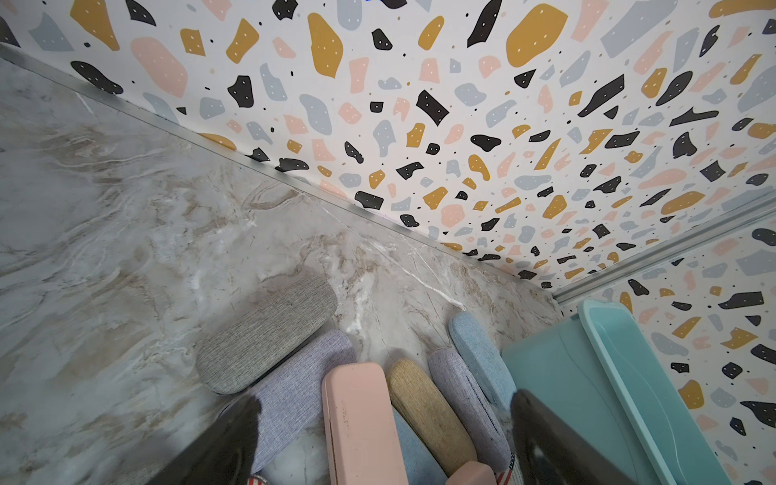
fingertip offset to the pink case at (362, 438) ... left by 20 mm, down by 176 mm and forward by 94 mm
